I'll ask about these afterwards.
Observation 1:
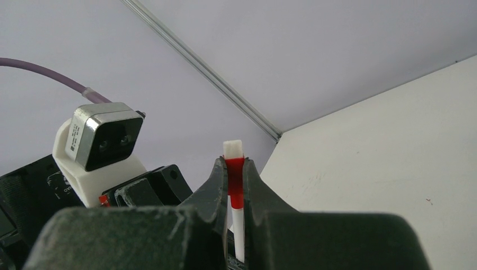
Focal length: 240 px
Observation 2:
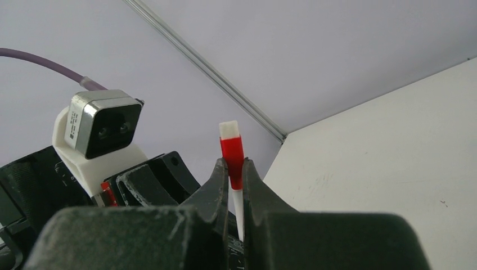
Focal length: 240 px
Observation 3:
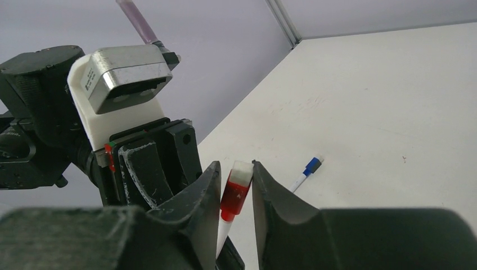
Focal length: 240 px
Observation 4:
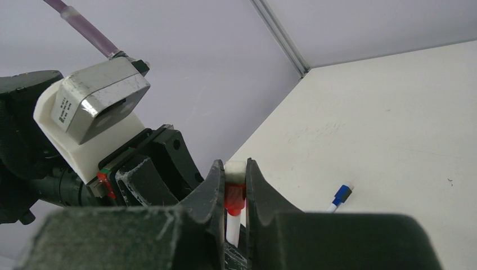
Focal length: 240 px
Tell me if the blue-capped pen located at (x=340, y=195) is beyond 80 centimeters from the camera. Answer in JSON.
{"value": false}
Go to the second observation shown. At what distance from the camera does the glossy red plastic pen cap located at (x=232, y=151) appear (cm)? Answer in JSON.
{"value_cm": 13.9}
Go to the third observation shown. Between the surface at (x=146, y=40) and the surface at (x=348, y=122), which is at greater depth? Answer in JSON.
{"value": "surface at (x=348, y=122)"}
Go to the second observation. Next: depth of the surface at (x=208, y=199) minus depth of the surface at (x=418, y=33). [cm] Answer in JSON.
{"value_cm": -36.2}
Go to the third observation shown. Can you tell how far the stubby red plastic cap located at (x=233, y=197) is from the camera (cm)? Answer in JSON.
{"value_cm": 13.2}
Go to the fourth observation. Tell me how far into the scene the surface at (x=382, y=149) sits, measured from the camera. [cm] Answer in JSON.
{"value_cm": 37.7}
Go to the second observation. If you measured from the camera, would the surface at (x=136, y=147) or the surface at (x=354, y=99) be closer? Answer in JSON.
{"value": "surface at (x=136, y=147)"}
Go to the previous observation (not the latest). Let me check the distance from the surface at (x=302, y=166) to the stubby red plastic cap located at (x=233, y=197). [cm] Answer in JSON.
{"value_cm": 30.6}
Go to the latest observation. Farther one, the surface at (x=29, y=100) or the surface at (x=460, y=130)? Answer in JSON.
{"value": "surface at (x=460, y=130)"}
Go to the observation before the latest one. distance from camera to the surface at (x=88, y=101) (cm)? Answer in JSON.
{"value_cm": 15.0}
